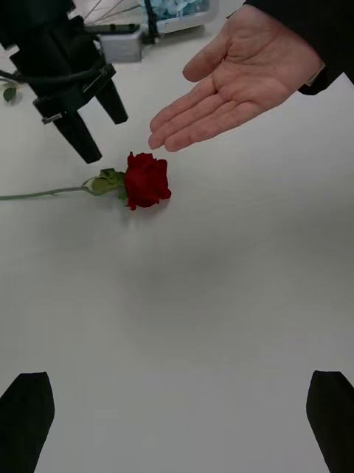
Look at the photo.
How wide must the gripper open to fit around the rose near x=144, y=179?
6.6 centimeters
